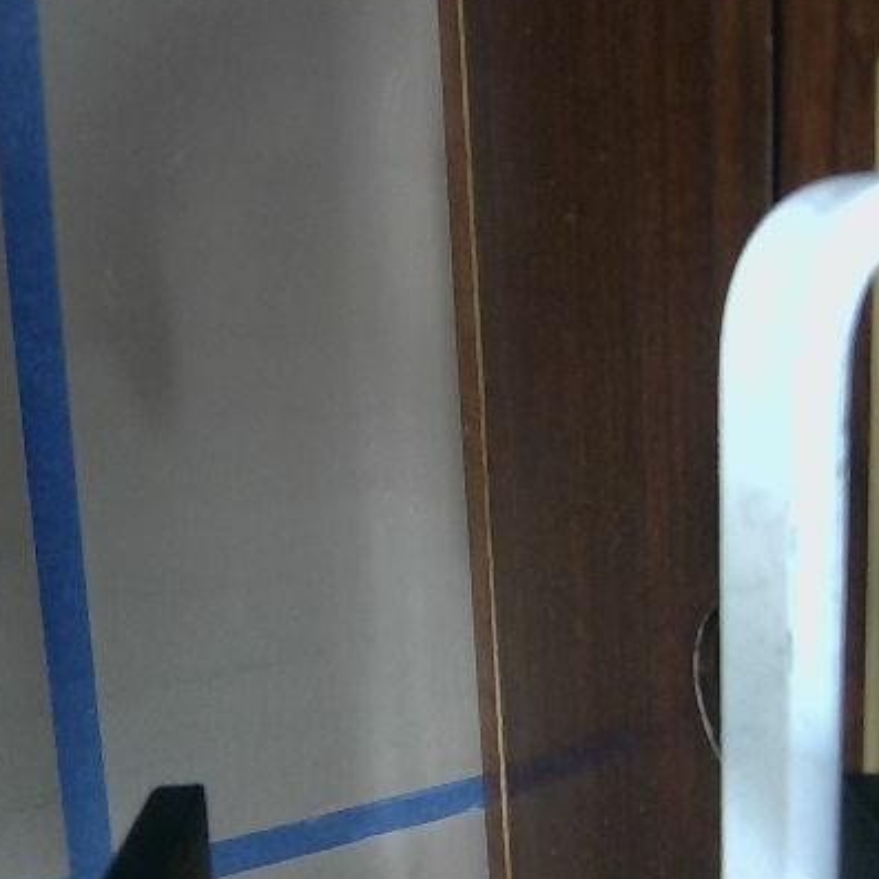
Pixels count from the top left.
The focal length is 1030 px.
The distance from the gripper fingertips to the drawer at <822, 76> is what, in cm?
Roughly 11.6 cm.
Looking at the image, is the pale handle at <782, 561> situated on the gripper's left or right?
Should be right.
